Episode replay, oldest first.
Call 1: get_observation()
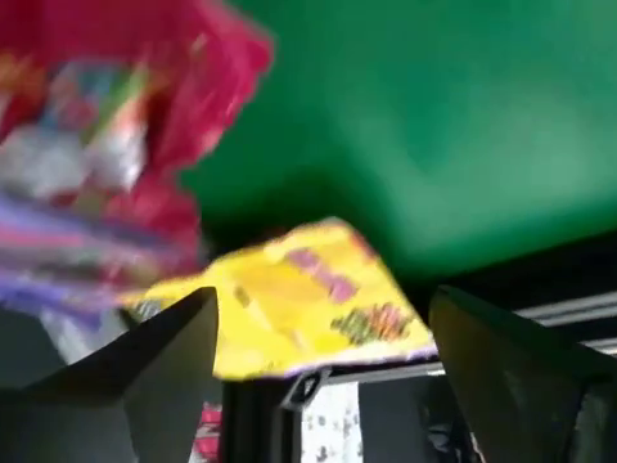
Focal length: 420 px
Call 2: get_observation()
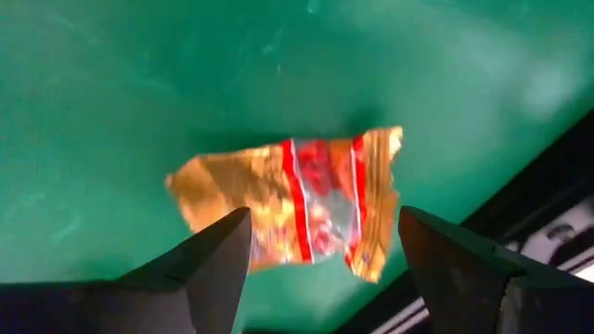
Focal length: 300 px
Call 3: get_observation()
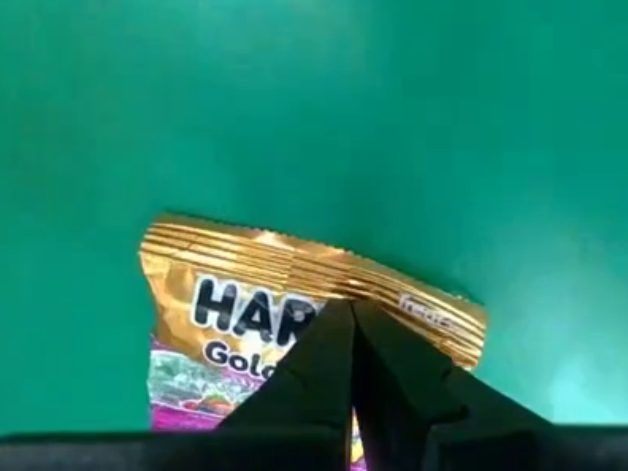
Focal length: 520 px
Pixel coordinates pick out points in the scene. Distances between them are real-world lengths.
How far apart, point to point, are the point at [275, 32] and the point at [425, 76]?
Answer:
approx. 2.8 centimetres
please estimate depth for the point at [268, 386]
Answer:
approx. 6.9 centimetres
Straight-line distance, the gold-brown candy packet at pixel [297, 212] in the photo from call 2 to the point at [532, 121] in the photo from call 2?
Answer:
approx. 8.9 centimetres
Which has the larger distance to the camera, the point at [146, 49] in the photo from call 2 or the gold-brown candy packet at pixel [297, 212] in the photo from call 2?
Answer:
the gold-brown candy packet at pixel [297, 212] in the photo from call 2
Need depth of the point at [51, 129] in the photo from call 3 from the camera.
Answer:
approx. 10.8 centimetres
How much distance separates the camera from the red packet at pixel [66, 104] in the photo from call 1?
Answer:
approx. 6.3 centimetres
